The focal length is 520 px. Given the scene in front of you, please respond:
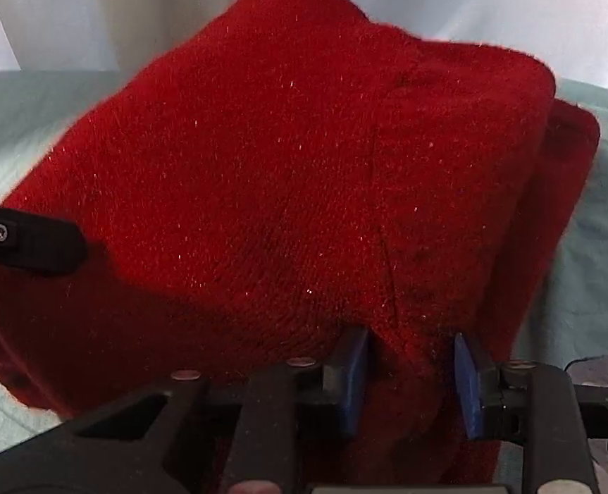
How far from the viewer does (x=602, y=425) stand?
0.252 ft

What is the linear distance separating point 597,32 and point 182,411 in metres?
0.380

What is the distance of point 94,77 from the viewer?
0.430 metres

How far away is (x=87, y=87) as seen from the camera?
0.419 meters

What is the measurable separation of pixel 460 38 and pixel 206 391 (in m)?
0.361

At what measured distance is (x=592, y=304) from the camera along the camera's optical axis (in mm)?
211

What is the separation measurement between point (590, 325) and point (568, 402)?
0.153 meters

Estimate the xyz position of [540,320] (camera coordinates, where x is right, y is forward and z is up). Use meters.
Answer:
(0.101, 0.210, -0.033)

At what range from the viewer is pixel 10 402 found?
21.8cm

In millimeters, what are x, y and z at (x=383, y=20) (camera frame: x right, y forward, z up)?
(57, 378, 175)

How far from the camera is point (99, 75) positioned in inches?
16.99

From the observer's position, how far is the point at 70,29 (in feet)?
1.504

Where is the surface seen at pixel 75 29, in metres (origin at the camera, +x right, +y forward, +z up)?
(-0.236, 0.456, 0.206)

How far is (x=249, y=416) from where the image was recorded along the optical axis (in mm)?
78

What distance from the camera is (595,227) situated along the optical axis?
23.9 centimetres
